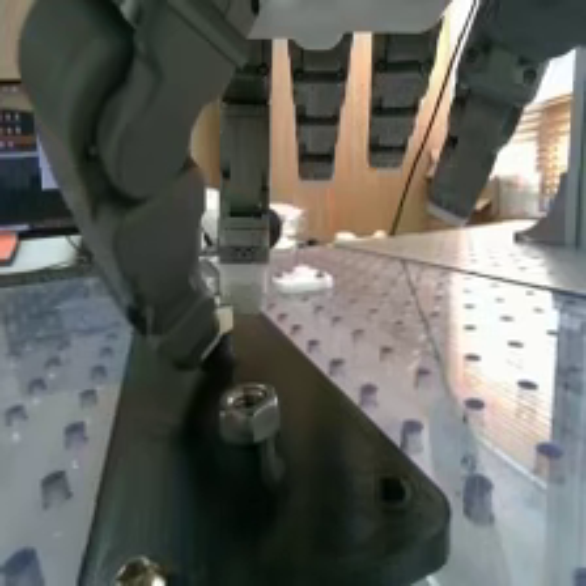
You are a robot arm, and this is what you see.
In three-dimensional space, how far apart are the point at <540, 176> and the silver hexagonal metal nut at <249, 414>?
around 321 cm
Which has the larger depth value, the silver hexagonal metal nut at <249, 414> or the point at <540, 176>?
the point at <540, 176>
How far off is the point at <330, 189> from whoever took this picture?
around 284 cm
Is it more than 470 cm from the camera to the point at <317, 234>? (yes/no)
no
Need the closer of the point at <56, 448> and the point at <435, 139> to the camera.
the point at <56, 448>
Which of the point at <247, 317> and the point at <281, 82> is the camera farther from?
the point at <281, 82>
